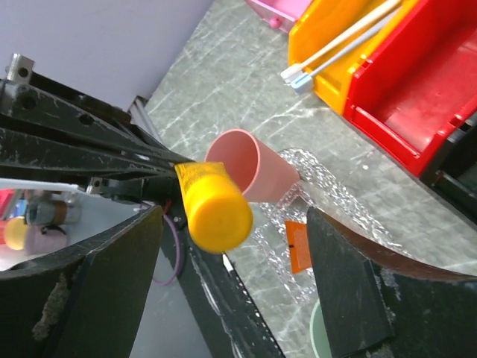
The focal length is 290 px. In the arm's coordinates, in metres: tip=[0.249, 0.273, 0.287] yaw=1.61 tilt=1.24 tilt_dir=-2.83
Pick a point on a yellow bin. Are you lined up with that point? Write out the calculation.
Yellow bin: pixel (326, 18)
Going straight down, the gripper lands at: (233, 213)
Gap right in the image ≈ -0.017 m (measured in the arm's xy plane; from this camera angle, the point appears right of the landing spot)
Gap up in the image ≈ 0.297 m
Image right, in the arm's axes = (cos(yaw), sin(yaw)) = (cos(1.61), sin(1.61)) = (-0.039, 0.999)
Image up, in the arm's axes = (-sin(yaw), cos(yaw)) = (-0.999, -0.039)
Move = gap right * image right + gap up * image up = -0.017 * (-0.039, 0.999) + 0.297 * (-0.999, -0.039) = (-0.296, -0.029) m
Goal = tip + move = (0.249, 0.273) + (-0.296, -0.029) = (-0.047, 0.244) m
Length of the move = sqrt((-0.296)^2 + (-0.029)^2) = 0.297 m
Lined up (within 0.02 m)? 0.297 >= 0.02, so no
